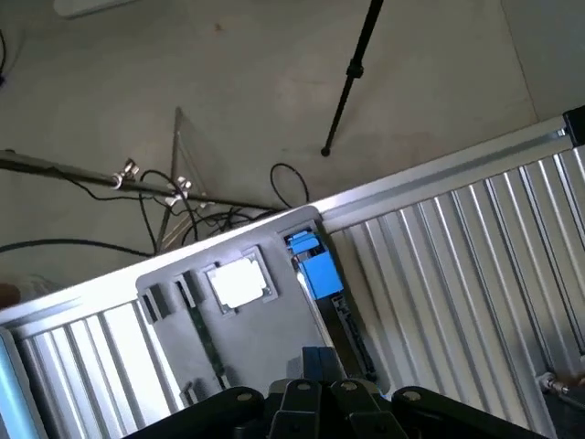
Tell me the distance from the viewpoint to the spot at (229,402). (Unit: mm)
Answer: 98 millimeters.
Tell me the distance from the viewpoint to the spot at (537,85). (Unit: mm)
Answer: 1185 millimeters.
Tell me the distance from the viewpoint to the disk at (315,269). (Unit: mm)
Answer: 226 millimeters.
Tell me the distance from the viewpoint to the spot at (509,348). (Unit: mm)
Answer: 385 millimeters.
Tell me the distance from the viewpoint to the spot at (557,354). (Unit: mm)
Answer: 384 millimeters.
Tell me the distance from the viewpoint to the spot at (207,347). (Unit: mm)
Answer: 359 millimeters.
